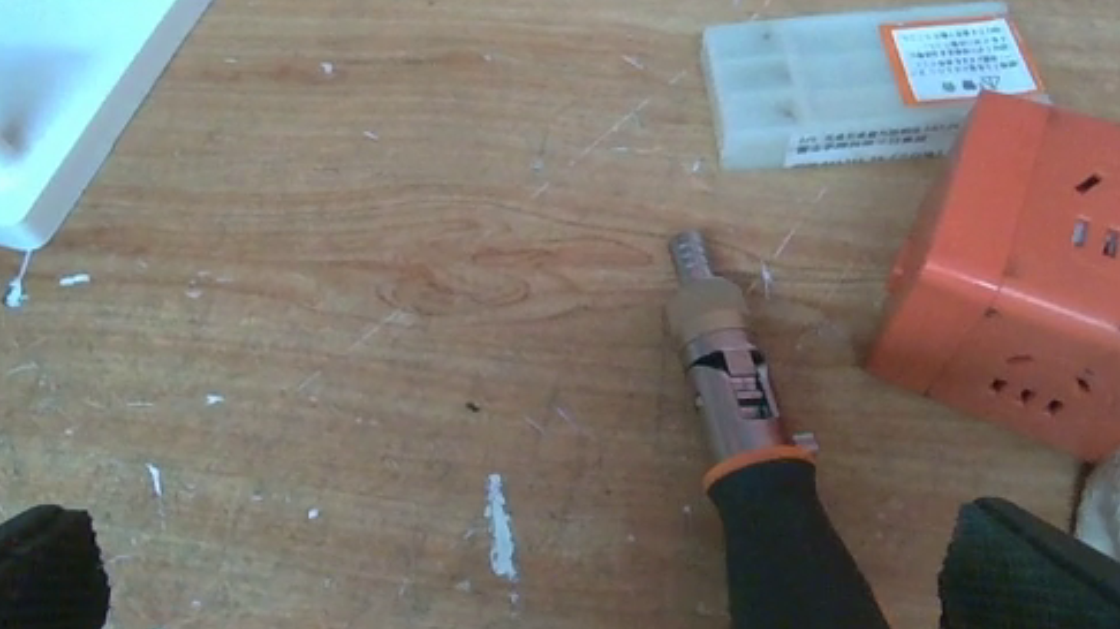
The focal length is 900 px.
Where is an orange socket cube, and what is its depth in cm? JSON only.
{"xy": [1065, 270], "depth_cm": 18.9}
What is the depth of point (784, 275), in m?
0.261
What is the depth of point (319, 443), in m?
0.247
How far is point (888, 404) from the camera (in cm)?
23.7
